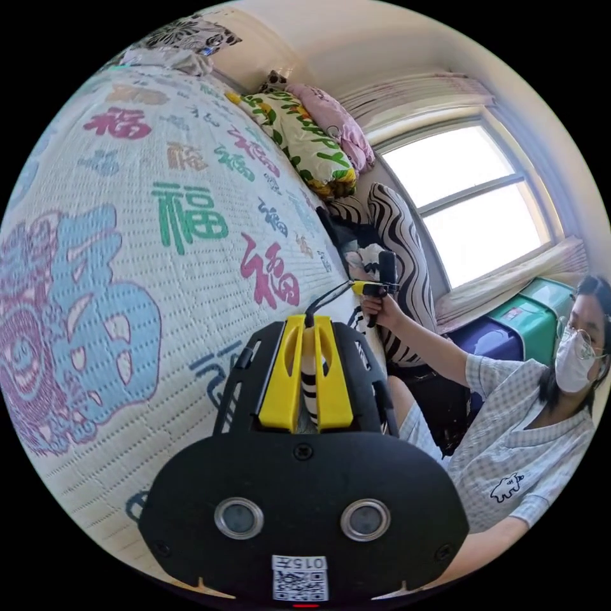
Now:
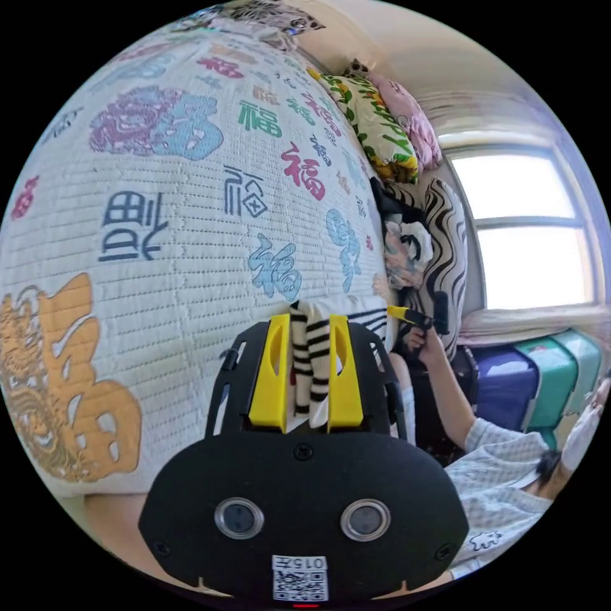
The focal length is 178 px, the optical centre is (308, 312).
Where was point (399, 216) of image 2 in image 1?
[354, 242]
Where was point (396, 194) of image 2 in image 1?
[341, 213]
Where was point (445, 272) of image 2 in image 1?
[413, 285]
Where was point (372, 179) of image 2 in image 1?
[318, 210]
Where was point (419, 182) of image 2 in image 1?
[357, 190]
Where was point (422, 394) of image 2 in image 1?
[423, 397]
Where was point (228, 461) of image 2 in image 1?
on the gripper
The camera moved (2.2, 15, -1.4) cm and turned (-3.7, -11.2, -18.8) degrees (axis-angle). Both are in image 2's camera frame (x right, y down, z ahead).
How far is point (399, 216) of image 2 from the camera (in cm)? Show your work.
In image 1: (354, 242)
Lens distortion: too large to triangulate
Depth ≈ 55.0 cm
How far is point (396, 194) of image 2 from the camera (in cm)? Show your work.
In image 1: (341, 213)
Lens distortion: too large to triangulate
Depth ≈ 70.5 cm
